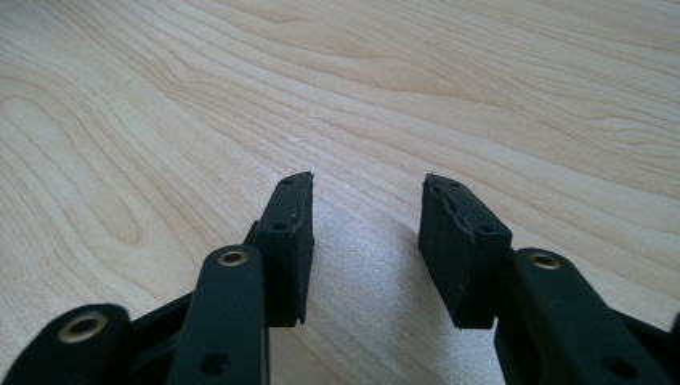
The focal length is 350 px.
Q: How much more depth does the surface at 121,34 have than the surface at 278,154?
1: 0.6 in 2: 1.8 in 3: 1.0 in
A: 2: 1.8 in
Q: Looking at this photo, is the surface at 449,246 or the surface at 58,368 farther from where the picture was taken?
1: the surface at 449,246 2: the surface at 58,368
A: 1: the surface at 449,246
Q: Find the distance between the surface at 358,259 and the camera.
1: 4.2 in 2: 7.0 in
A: 1: 4.2 in
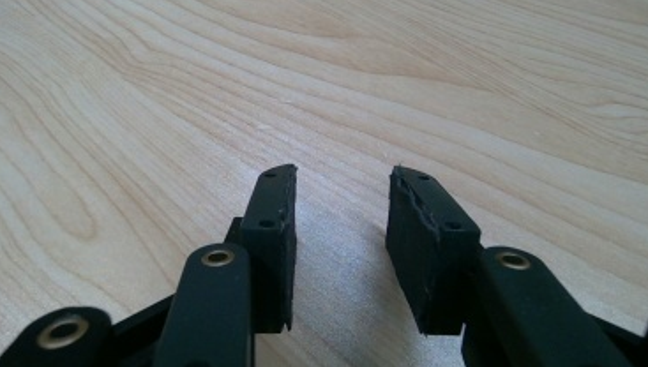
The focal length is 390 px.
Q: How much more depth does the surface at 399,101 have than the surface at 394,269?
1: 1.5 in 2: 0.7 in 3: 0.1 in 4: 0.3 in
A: 1: 1.5 in
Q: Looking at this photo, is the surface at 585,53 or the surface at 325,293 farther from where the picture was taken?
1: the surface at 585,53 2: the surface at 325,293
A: 1: the surface at 585,53
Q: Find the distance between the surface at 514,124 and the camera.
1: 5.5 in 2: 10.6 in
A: 1: 5.5 in
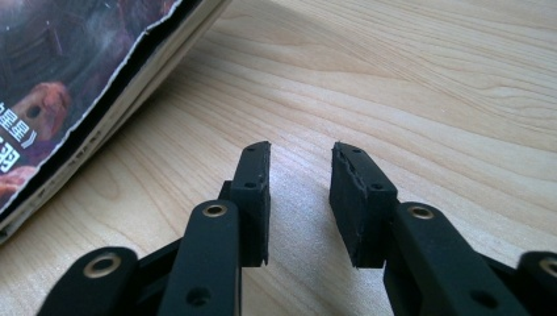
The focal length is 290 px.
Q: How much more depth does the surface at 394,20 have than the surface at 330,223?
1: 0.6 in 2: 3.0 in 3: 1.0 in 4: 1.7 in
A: 2: 3.0 in
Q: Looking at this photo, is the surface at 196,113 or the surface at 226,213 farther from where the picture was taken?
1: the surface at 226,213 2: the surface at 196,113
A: 2: the surface at 196,113
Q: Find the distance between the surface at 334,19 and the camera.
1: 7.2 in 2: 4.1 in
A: 1: 7.2 in
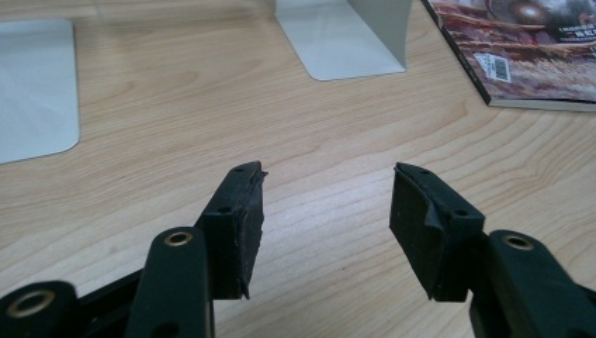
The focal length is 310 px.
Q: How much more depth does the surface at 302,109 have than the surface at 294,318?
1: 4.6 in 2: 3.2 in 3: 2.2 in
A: 2: 3.2 in
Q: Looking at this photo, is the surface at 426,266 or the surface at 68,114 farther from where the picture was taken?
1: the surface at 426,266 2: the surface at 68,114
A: 2: the surface at 68,114
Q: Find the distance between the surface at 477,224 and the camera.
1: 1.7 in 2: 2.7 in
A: 2: 2.7 in
